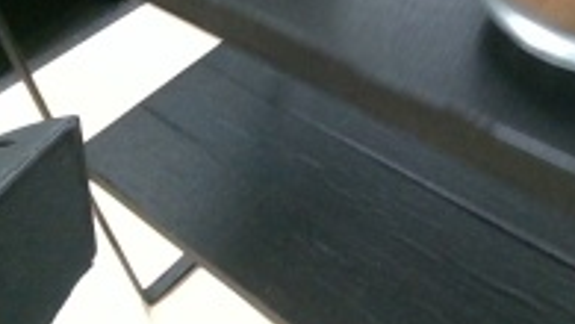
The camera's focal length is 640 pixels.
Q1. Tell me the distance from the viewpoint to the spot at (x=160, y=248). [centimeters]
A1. 47.5 centimeters

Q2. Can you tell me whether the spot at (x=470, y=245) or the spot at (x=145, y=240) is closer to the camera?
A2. the spot at (x=470, y=245)

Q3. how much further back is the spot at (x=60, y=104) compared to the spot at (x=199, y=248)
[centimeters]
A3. 30.5 centimeters

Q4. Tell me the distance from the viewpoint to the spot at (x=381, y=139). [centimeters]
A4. 31.7 centimeters

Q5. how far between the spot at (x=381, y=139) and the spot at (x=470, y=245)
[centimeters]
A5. 7.1 centimeters

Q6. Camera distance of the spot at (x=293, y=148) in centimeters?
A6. 31.9 centimeters

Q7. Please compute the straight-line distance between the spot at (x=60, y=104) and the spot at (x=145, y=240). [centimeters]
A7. 18.6 centimeters

